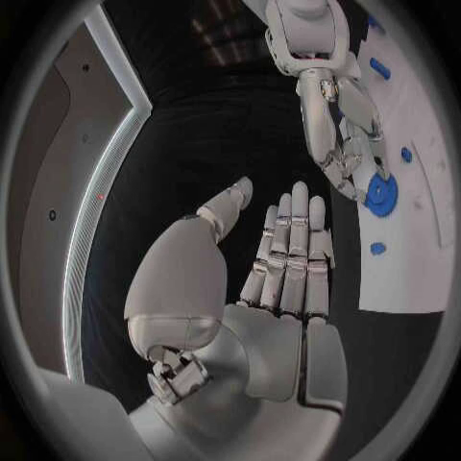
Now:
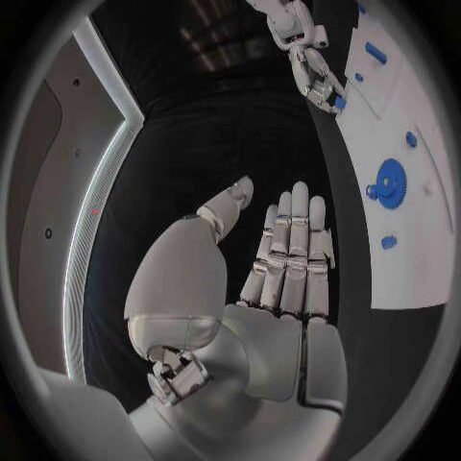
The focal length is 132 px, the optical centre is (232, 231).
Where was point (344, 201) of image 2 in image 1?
[340, 205]
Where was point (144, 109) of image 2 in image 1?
[152, 98]
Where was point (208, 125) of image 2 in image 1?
[215, 119]
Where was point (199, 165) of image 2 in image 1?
[204, 158]
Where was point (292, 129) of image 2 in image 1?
[298, 130]
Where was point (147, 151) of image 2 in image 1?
[153, 140]
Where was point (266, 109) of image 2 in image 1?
[273, 108]
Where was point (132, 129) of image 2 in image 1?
[139, 117]
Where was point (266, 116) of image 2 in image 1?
[273, 115]
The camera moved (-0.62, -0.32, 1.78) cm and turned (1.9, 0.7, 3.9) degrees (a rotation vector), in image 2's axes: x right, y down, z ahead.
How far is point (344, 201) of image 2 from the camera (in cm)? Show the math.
Same point in image 1: (340, 205)
Lens distortion: too large to triangulate
Depth by eye ≈ 21.2 cm
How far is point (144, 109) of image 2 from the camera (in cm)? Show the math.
Same point in image 1: (152, 98)
Lens distortion: too large to triangulate
Depth by eye ≈ 100.5 cm
